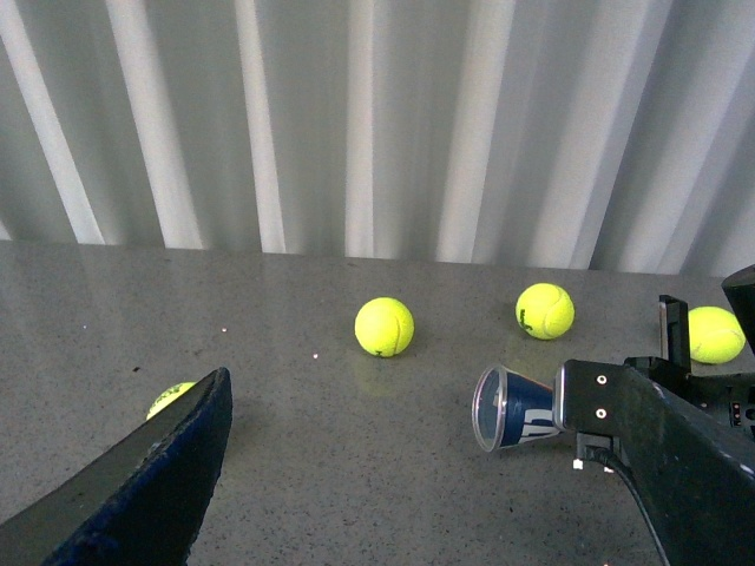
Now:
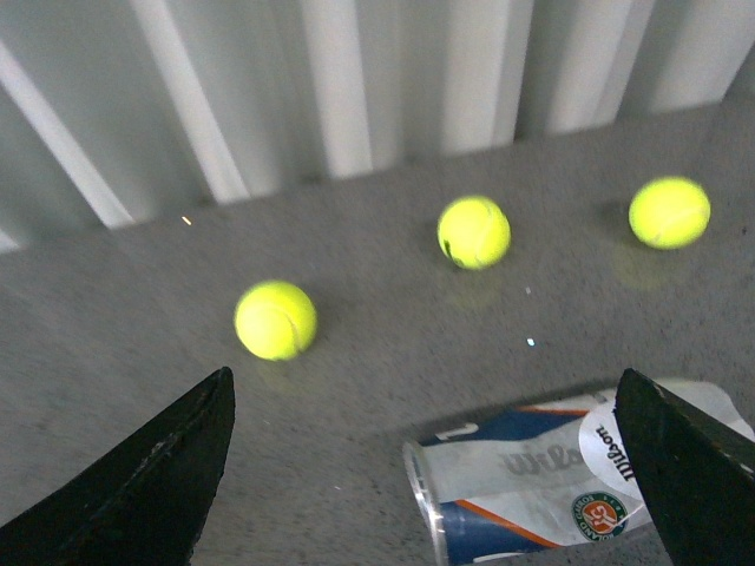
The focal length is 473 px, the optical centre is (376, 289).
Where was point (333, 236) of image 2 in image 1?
[431, 295]
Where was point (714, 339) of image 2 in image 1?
hidden
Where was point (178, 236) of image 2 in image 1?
[315, 268]
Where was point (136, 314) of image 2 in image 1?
[275, 306]
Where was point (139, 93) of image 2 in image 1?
[329, 163]
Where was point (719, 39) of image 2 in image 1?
out of view
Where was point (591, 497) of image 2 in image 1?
moved
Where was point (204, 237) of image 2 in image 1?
[333, 273]
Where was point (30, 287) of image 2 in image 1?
[202, 272]
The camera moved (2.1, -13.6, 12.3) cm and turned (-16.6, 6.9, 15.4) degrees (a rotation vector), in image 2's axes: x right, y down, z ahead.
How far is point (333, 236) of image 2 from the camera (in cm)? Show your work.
Same point in image 1: (431, 295)
Lens distortion: small
With the camera's turn undone = (431, 295) rotated by (16.6, -6.9, -15.4) degrees = (356, 149)
Disparity in y = 149 - 236 = -87 px
Pixels from centre = 149 - 289 = -140 px
Depth = (focal length × move down - pixels from centre × move ahead) / disparity = (473 × (-13.6) - (-140) × 12.3) / (-87) = (-6432.8 - (-1722)) / (-87) = -4710.8 / (-87) = 54.1 cm
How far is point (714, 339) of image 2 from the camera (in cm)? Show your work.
Same point in image 1: hidden, so can't triangulate
Depth by eye ≈ 40.8 cm
